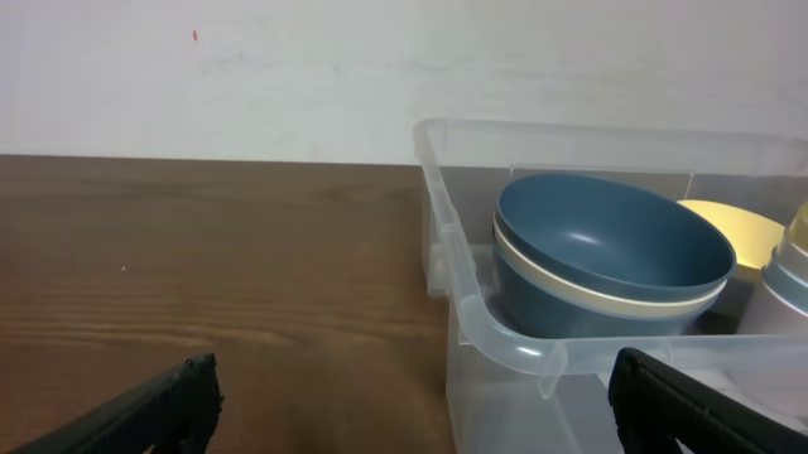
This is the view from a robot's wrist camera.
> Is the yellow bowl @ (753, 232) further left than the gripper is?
Nope.
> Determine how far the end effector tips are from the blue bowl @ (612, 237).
Roughly 33.1 cm.
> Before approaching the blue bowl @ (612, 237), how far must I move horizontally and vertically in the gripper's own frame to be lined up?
18.6 cm to the right; 9.7 cm down.
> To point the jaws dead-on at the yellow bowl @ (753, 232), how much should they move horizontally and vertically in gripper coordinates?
32.3 cm to the right; 9.8 cm down.
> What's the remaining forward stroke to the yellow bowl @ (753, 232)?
Roughly 26.8 cm.
